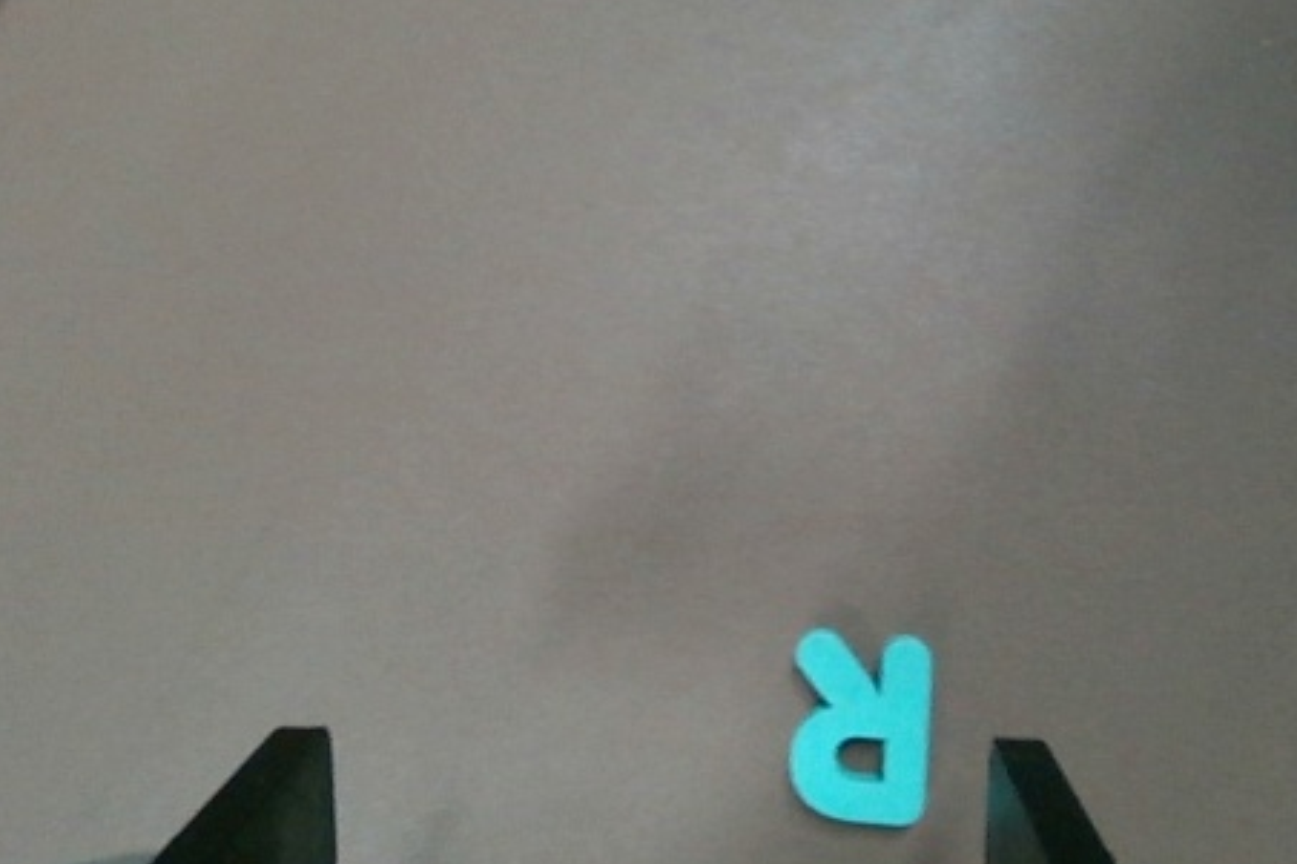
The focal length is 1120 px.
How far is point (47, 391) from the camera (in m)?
0.232
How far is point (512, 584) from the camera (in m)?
0.221
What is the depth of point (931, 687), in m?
0.213
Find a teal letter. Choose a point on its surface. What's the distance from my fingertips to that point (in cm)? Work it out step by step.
Where the fingertips would meet: at (662, 791), depth ≈ 16.4 cm
Teal letter: at (885, 710), depth ≈ 20.7 cm
Forward = object depth - fingertip depth = 20.7 - 16.4 = 4.3 cm
Right of the fingertips ≈ 3.9 cm
Down from the fingertips ≈ 0.1 cm
Straight-line distance = √(forward² + right² + down²) = √(4.3² + 3.9² + 0.1²) = 5.8 cm
